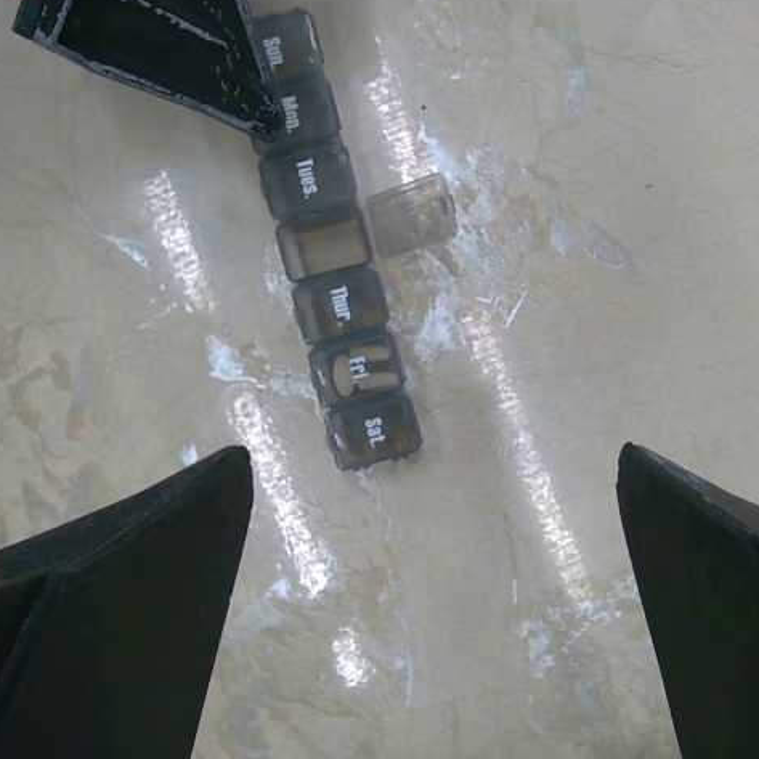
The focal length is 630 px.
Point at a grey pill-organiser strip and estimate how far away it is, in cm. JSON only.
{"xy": [307, 177], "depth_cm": 27.4}
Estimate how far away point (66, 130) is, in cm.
29.3
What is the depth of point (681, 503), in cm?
11.1
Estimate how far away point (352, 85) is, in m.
0.296
